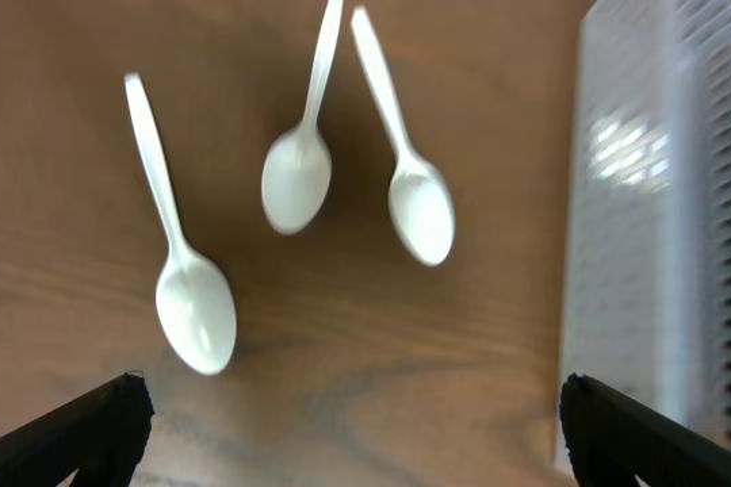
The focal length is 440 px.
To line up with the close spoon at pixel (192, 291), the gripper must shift left.
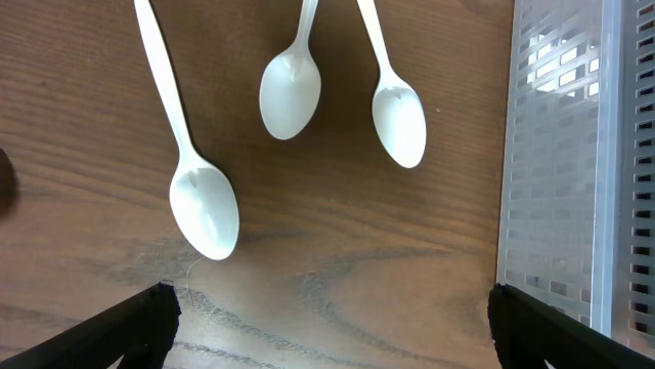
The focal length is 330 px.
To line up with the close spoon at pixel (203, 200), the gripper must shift left.
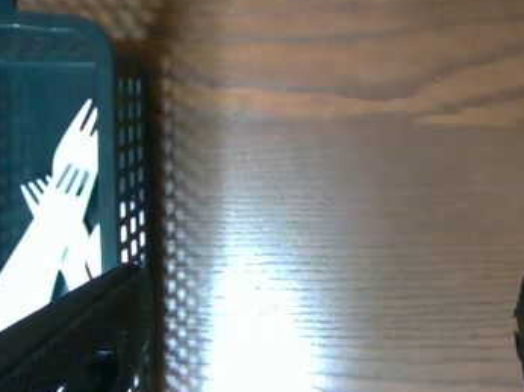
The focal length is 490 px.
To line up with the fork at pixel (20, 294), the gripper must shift left.
